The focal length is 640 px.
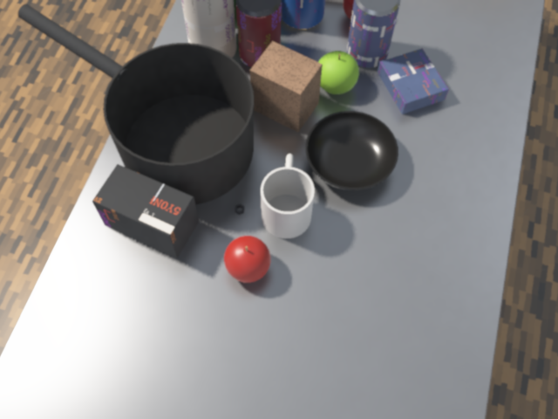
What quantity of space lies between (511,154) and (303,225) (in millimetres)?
336

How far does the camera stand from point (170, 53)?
2.990ft

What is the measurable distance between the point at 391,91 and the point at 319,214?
23.7 centimetres

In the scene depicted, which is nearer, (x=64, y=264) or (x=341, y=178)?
(x=64, y=264)

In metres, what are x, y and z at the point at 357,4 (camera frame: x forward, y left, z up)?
(0.929, -0.113, 0.294)

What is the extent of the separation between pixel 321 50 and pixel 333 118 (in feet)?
0.509

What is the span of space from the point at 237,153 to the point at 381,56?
307mm

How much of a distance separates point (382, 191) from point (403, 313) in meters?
0.182

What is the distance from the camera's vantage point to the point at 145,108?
0.976m

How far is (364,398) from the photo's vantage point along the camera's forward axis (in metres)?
0.793

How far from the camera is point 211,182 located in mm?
871

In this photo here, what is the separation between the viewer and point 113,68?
87.7 cm

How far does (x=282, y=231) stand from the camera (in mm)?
872

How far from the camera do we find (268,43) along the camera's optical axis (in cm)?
97.2

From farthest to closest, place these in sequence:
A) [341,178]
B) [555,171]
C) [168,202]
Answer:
1. [555,171]
2. [341,178]
3. [168,202]

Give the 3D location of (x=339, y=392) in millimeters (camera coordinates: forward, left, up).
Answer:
(796, -75, -225)

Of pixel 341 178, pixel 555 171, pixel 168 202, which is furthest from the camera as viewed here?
pixel 555 171

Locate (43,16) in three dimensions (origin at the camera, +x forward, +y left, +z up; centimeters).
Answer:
(89.0, 32.7, 26.8)

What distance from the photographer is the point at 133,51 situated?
209.7 centimetres

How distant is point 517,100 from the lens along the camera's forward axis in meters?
1.000

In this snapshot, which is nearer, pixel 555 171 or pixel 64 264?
pixel 64 264

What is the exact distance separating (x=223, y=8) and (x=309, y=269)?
0.395 m
